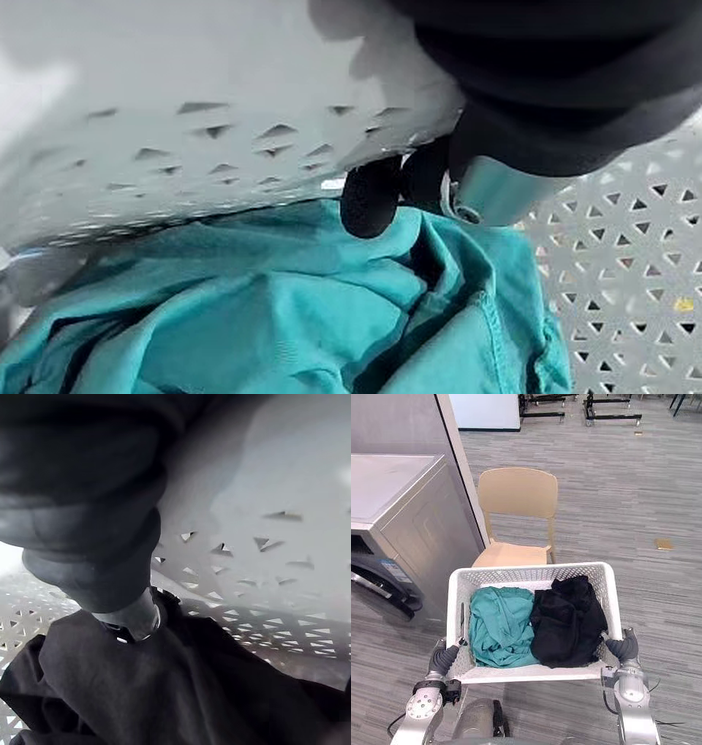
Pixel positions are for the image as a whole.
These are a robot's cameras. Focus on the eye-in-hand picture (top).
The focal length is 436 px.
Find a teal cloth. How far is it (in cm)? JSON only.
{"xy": [293, 387], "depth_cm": 13.8}
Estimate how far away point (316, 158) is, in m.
0.097
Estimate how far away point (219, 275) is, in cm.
14.7
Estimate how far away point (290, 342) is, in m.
0.137
